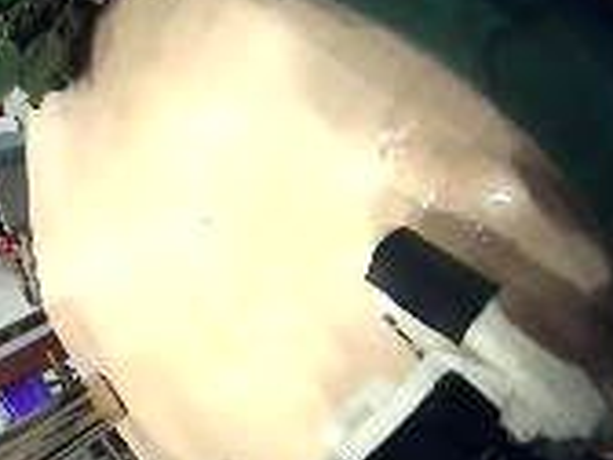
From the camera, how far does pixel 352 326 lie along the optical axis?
0.10m

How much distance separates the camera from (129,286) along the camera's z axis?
184 millimetres

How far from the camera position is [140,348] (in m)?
0.21

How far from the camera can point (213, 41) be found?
9.8 cm

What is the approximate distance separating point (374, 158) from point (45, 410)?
1.740ft

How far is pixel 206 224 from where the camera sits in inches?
4.94

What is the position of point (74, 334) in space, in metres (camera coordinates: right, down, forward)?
(-0.423, 0.178, 0.369)

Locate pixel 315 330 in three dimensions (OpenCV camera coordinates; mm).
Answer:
(5, 40, 109)

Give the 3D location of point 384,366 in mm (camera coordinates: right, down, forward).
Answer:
(32, 50, 97)

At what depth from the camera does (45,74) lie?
0.390ft

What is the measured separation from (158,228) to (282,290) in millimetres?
85

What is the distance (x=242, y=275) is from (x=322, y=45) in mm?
95

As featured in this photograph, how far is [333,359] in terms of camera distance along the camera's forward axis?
0.355ft

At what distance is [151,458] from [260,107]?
0.64 meters

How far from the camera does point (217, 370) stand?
6.00 inches

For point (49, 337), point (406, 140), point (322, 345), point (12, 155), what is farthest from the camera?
point (49, 337)

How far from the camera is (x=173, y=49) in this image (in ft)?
0.35

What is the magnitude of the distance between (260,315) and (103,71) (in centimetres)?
17.8

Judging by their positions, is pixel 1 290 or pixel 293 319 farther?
pixel 1 290

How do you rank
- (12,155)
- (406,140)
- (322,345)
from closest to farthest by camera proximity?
(406,140) → (322,345) → (12,155)

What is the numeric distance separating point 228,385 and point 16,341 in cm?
460.3

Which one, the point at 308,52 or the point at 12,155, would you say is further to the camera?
the point at 12,155

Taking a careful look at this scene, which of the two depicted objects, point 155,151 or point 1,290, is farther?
point 1,290
